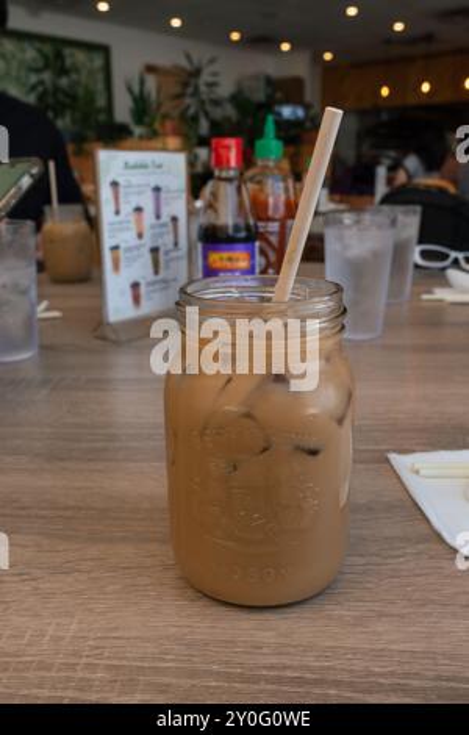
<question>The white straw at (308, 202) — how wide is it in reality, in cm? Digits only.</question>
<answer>0.8</answer>
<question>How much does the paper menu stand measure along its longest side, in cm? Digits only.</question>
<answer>16.4</answer>
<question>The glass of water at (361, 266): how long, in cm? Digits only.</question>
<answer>11.0</answer>
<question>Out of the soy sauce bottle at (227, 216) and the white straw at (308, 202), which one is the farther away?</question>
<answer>soy sauce bottle</answer>
